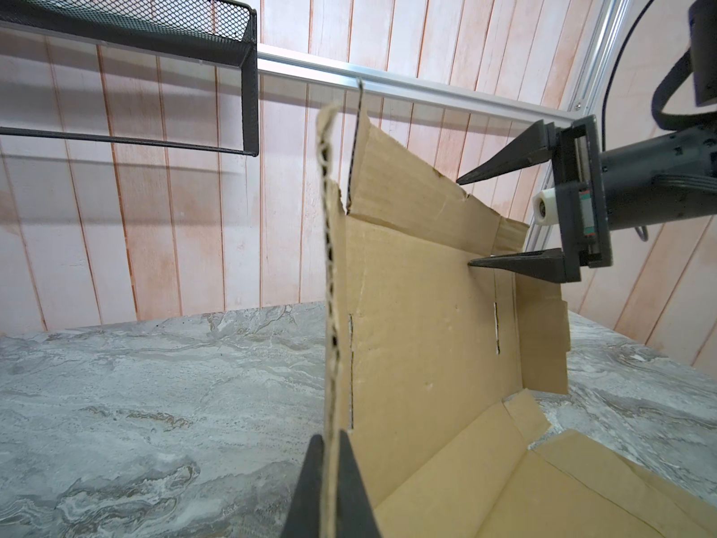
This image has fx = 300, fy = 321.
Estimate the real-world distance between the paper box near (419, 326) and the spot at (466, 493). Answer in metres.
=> 0.141
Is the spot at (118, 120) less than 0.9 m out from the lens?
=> yes
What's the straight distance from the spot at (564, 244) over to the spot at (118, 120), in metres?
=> 0.530
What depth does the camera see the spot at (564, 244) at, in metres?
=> 0.243
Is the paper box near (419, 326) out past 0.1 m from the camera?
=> yes
